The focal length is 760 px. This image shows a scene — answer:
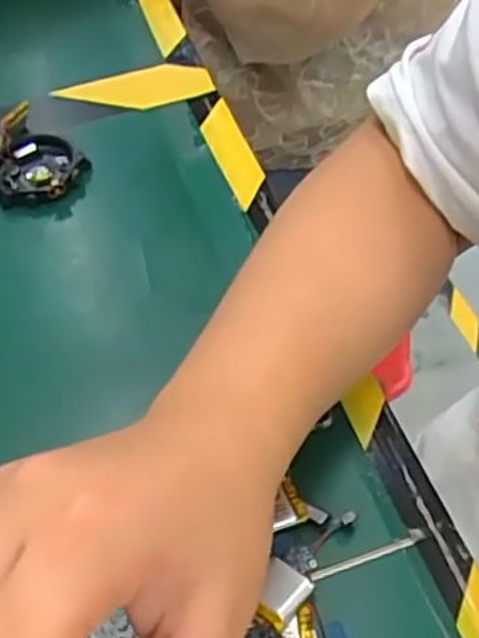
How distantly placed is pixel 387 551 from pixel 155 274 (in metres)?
0.188

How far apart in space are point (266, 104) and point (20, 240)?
0.346 meters

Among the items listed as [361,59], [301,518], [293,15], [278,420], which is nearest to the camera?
[278,420]

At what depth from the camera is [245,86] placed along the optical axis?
704mm

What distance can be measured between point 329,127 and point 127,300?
372mm

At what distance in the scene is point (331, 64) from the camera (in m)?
0.672

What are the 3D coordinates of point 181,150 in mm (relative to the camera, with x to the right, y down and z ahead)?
(-34, -98, 441)

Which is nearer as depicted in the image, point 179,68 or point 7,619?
point 7,619

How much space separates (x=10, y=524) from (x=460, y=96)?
229 millimetres

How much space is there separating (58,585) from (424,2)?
61.9 centimetres

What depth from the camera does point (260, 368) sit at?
10.27 inches

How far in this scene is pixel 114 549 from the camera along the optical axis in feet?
0.584

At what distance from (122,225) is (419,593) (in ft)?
0.780

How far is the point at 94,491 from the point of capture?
7.32 inches

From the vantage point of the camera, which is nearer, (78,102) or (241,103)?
(78,102)

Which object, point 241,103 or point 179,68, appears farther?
point 241,103

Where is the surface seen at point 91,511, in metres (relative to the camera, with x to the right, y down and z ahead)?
(-0.035, 0.046, 0.181)

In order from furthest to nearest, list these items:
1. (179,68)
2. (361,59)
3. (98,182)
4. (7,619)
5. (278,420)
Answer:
(361,59)
(179,68)
(98,182)
(278,420)
(7,619)

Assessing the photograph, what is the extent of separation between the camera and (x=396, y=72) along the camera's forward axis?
1.123ft

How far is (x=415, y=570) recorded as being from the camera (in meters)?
0.291

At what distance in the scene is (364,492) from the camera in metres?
0.310

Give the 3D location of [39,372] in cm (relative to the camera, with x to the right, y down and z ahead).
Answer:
(-10.6, 2.8, 40.2)

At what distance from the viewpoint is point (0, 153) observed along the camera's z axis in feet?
1.395
